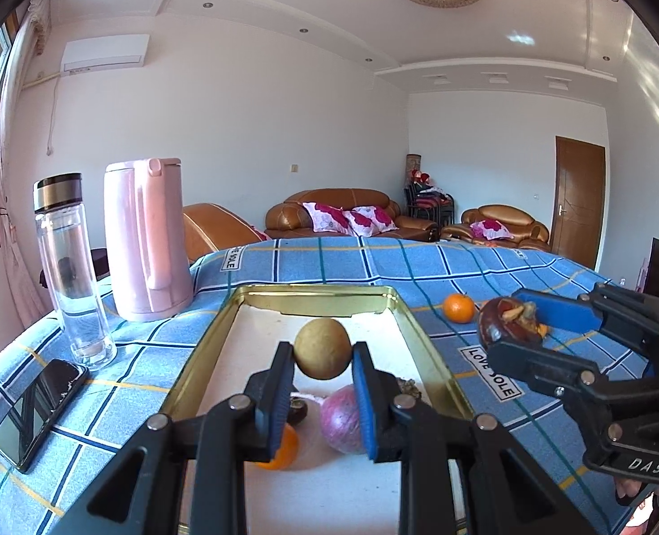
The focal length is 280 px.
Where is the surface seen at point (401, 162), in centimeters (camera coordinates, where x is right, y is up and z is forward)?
(123.8, 180.3, 434.9)

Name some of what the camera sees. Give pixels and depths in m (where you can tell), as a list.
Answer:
- gold-rimmed tray (432, 360): 0.207 m
- round brown fruit (323, 348): 0.106 m
- purple fruit (339, 418): 0.145 m
- pink kettle (144, 239): 0.283 m
- small dark fruit (297, 411): 0.173 m
- clear bottle (71, 269)

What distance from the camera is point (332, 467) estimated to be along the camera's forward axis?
0.475 ft

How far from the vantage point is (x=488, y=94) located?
3223 mm

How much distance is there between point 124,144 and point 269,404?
2518 mm

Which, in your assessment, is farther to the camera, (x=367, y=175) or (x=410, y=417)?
(x=367, y=175)

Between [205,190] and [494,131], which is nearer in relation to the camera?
[205,190]

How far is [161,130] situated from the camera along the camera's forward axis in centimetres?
182.7

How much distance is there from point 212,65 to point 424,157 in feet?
11.976

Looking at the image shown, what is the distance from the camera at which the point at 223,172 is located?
2.371 meters

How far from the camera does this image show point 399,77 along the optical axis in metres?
3.503

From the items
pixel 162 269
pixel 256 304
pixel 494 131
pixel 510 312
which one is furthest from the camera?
pixel 494 131

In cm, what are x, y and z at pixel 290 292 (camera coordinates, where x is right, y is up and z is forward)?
(-4.9, -3.1, 33.8)

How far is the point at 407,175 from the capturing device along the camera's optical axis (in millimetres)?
4494

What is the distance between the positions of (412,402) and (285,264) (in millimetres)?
399

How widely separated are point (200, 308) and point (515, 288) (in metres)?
0.551

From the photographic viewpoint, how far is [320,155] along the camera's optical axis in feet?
10.294

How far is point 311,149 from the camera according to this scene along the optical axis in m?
3.019
